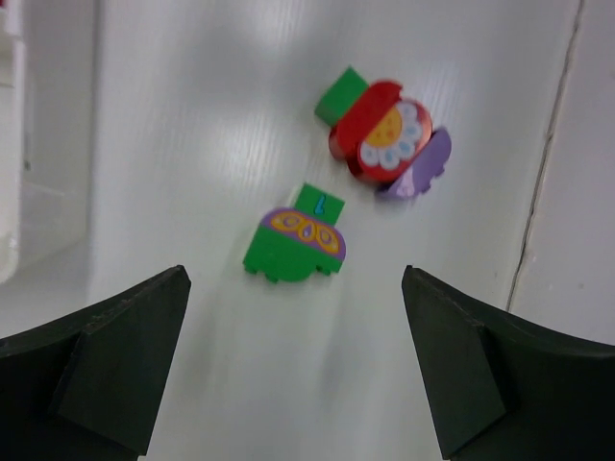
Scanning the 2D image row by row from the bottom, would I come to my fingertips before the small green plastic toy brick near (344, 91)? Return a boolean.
true
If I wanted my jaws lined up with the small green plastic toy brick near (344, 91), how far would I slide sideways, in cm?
right: 3.1 centimetres
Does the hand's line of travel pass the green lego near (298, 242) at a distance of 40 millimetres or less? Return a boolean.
false
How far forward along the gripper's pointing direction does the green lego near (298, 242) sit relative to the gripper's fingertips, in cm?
7.7 centimetres
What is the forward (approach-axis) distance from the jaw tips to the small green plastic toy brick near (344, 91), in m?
0.156 metres
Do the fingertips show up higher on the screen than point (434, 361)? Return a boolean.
true
